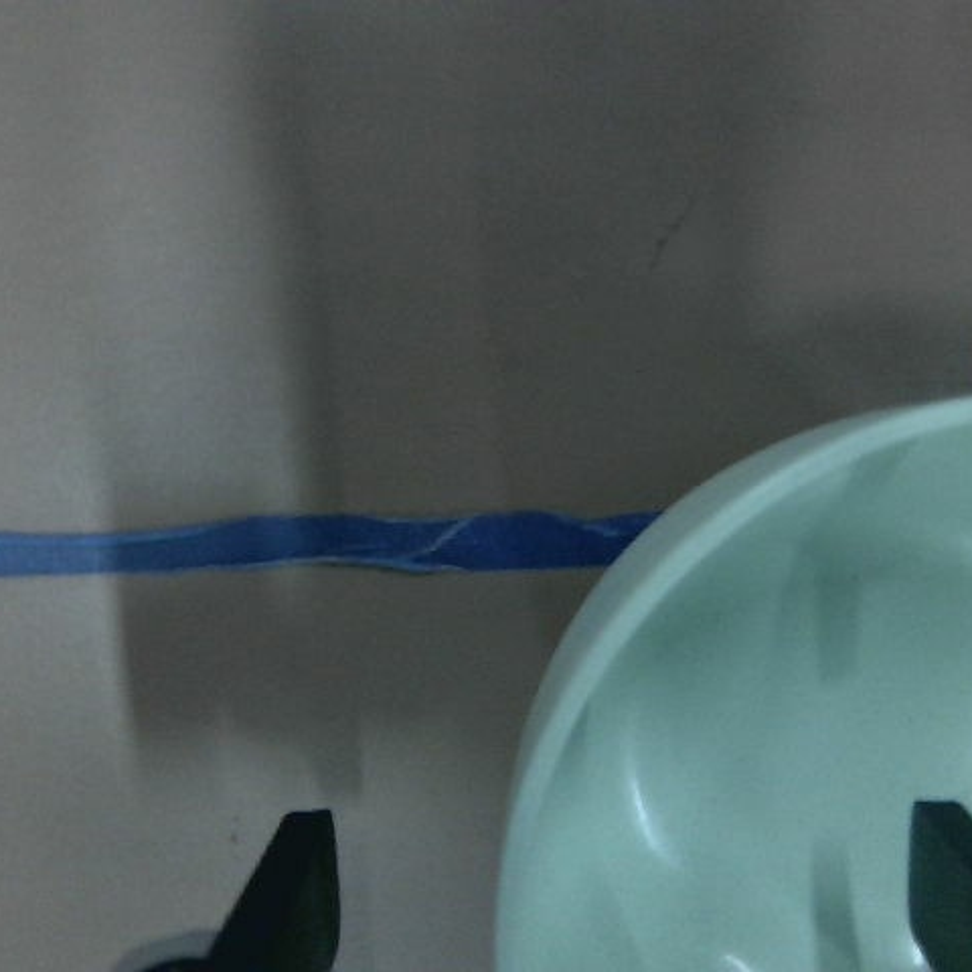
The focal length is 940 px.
[request] how much to move the arm left or right and up or down so it lines up with the green bowl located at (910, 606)
Answer in centimetres.
[reply] Shift 5.4 cm to the right and 3.5 cm up.
[request] Tell me whether the jaws would still fall short of the green bowl once pushed 3 cm along their axis.
[reply] no
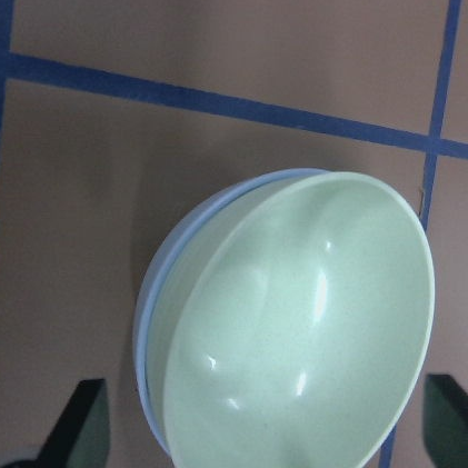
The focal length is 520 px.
[request] Tell me whether the jaws would still fall short of the green bowl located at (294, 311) once pushed 7.3 cm along their axis.
[reply] yes
